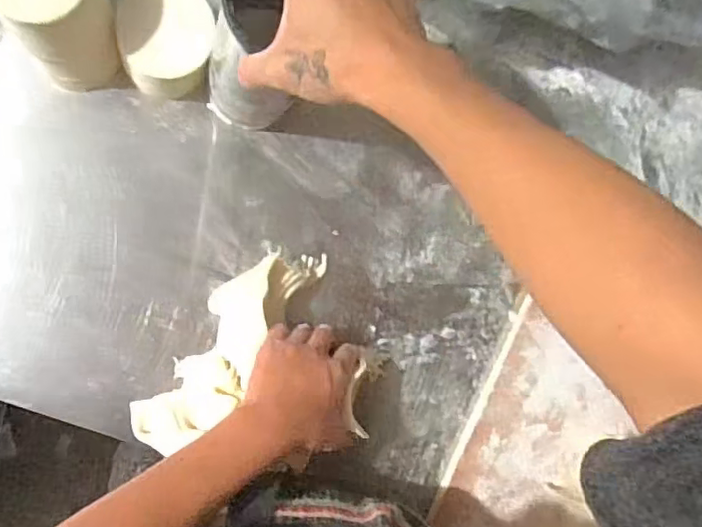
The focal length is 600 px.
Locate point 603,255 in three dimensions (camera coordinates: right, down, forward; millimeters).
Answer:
(105, -2, 277)

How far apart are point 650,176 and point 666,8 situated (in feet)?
0.64

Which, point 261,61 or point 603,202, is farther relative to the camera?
point 261,61

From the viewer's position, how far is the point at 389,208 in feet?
1.99

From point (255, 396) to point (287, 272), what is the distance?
0.13 m

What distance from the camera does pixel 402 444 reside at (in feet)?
1.96

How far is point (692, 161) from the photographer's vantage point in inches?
26.53

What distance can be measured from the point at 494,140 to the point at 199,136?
34.5 cm

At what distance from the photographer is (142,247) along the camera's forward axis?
1.816ft

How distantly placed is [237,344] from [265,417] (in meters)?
0.11

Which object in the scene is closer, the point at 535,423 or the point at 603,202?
the point at 603,202

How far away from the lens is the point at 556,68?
0.65 m

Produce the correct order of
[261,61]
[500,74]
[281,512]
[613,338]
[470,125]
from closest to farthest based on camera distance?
[613,338]
[470,125]
[261,61]
[281,512]
[500,74]

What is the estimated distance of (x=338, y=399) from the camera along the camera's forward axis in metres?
0.49

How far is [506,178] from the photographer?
304mm

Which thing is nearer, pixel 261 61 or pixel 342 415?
pixel 261 61

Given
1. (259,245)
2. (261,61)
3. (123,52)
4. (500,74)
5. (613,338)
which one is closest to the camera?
(613,338)

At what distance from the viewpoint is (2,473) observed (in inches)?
42.83

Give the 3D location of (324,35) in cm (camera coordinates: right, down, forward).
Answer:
(-1.7, -12.4, 33.9)

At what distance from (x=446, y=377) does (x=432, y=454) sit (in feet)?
0.26

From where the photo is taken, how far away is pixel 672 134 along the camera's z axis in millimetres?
670

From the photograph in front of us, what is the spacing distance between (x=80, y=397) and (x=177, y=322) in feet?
0.39

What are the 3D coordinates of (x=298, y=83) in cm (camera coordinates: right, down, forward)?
(-3.2, -10.2, 35.0)
